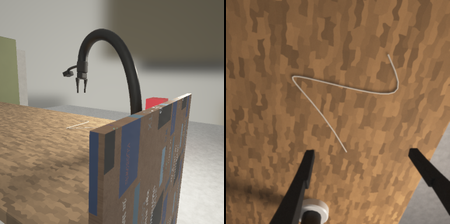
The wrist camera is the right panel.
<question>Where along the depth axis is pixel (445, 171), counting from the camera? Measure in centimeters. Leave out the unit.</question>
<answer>137.2</answer>
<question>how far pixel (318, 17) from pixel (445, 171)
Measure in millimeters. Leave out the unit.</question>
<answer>1712</answer>
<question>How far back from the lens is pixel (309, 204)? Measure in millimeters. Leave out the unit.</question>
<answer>383</answer>
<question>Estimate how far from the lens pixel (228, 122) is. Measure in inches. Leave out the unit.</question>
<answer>12.3</answer>
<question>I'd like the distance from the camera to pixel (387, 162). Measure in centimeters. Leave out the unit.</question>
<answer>34.4</answer>
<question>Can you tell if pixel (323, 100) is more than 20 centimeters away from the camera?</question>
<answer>yes</answer>
